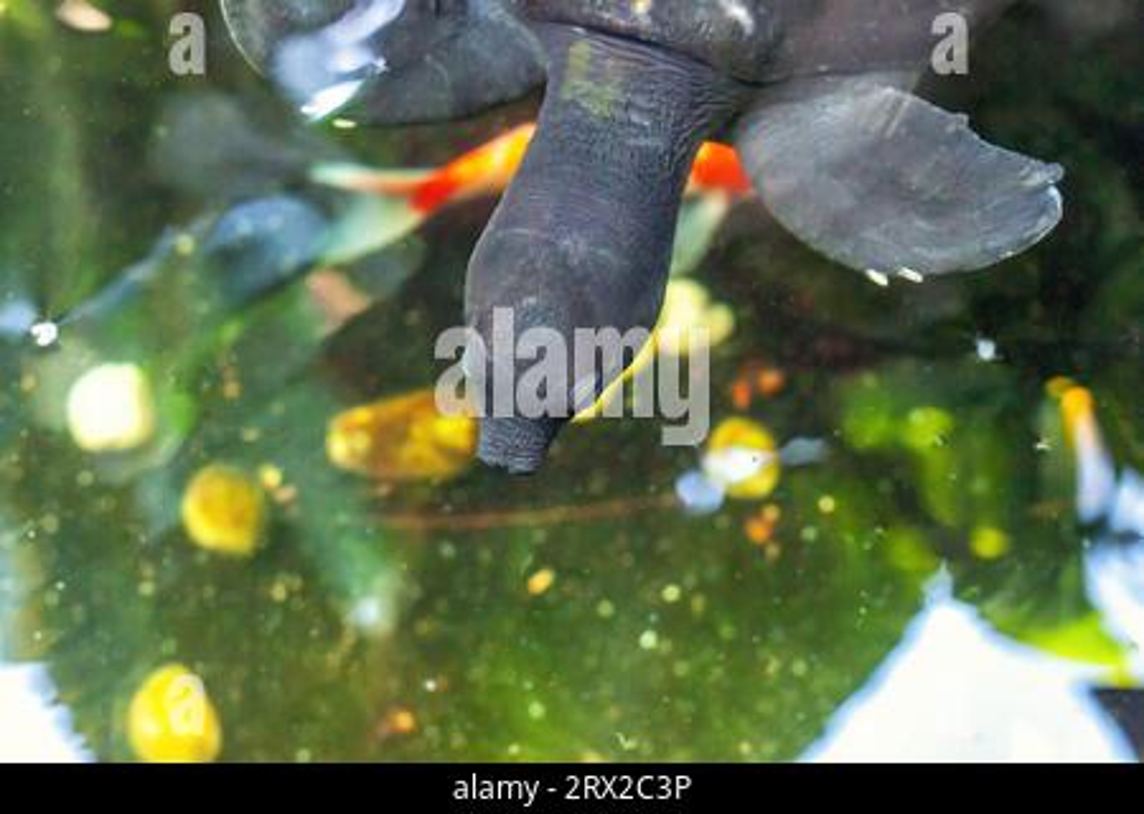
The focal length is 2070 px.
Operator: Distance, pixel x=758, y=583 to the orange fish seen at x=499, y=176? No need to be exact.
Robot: Close to 8 inches.
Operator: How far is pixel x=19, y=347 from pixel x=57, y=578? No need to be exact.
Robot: My estimate is 4 inches.
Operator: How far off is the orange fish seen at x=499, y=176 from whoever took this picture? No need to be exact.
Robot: The orange fish seen at x=499, y=176 sits about 34 inches away.
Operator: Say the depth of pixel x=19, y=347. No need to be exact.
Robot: 34 inches or so.
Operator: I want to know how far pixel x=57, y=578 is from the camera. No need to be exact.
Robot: Estimated at 34 inches.
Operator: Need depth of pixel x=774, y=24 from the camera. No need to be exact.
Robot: Close to 29 inches.
